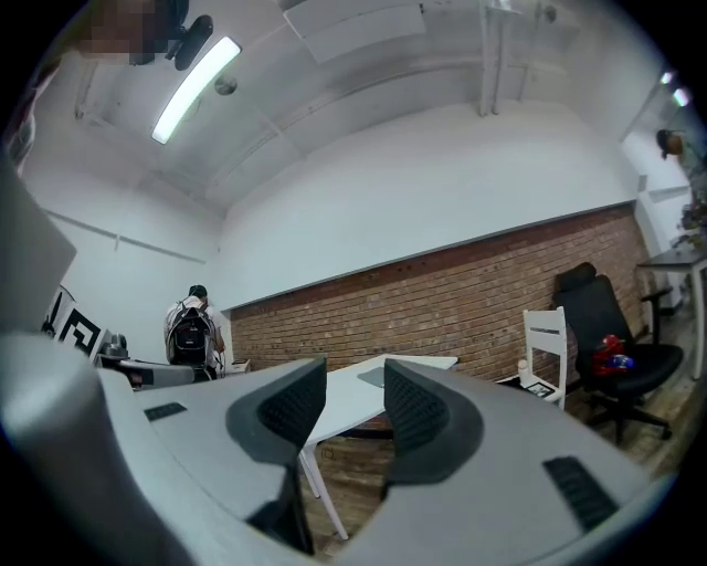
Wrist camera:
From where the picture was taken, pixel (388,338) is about 122 cm away.
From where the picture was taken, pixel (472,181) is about 105 cm away.
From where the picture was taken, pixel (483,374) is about 91 cm away.
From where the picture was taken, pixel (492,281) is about 101 cm away.
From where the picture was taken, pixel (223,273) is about 205 cm away.
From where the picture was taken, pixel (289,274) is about 153 cm away.
